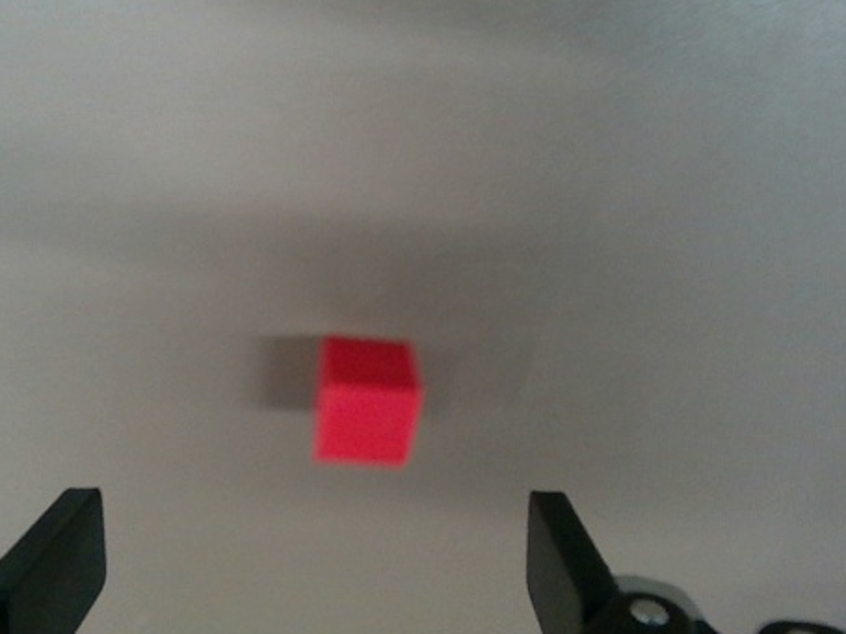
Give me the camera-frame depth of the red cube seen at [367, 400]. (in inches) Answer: 10.1 in.
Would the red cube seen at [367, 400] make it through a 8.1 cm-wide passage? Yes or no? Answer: Yes.
